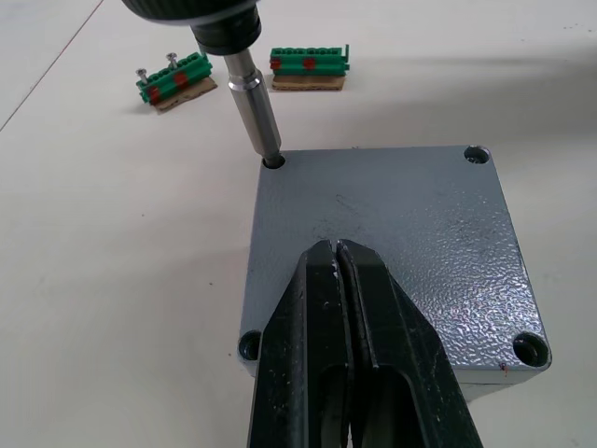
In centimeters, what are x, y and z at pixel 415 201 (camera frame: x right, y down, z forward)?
(3.6, -0.7, 11.5)

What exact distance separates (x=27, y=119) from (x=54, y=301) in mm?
150

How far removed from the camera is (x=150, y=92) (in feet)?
0.752

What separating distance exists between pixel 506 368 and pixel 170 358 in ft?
0.396

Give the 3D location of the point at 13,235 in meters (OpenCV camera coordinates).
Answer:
(-0.153, 0.007, 0.192)

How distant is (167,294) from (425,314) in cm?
11.5

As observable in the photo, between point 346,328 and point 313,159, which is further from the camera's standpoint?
point 313,159

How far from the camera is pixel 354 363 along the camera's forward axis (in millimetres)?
64

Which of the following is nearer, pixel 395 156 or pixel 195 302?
pixel 395 156

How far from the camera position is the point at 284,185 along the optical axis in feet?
0.399

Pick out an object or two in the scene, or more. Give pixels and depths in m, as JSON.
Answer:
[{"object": "lid", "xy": [400, 232], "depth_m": 0.110}]

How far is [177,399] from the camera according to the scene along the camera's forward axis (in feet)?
0.455

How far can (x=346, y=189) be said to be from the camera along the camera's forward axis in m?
0.119

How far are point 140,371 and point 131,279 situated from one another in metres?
0.044

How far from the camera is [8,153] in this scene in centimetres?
22.8

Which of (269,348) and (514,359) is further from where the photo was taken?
(514,359)

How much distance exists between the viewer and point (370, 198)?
11.7cm

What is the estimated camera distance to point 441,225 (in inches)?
4.34
